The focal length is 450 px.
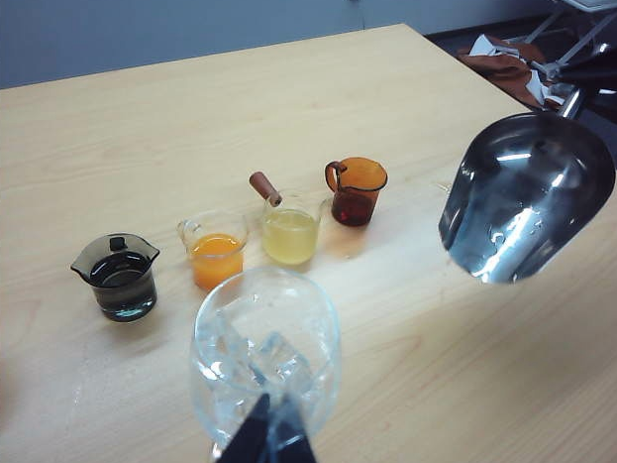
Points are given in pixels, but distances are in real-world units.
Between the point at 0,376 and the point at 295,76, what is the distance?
574mm

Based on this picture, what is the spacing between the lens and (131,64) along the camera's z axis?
1725 mm

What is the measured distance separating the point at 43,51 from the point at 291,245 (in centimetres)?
150.3

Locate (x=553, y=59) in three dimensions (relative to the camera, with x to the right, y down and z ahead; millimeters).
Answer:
(1454, -1019, 2656)

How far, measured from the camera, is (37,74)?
61.72 inches

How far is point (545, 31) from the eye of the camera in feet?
9.530

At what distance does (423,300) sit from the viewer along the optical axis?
46.7cm

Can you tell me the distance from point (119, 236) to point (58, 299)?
0.281 feet

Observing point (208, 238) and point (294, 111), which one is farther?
point (294, 111)

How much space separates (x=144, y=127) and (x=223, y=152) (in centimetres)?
11.4

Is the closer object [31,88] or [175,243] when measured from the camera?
[175,243]

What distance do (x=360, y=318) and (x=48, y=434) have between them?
276 millimetres

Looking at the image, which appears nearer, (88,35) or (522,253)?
(522,253)

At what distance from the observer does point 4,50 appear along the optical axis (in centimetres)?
146.1

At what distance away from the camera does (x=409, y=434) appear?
0.374 metres

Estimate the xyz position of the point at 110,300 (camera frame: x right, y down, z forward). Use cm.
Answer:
(-17.0, 6.0, 39.1)

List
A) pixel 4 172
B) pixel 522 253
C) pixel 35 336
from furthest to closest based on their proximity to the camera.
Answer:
pixel 4 172 > pixel 35 336 > pixel 522 253

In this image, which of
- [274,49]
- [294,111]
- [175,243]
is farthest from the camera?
[274,49]

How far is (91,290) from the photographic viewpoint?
432mm

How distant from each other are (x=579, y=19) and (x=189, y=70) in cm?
301.5

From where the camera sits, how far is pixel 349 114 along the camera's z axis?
2.248ft

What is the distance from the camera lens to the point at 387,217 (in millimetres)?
545

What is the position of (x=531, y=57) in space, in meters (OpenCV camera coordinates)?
(1.287, -1.007, 2.584)
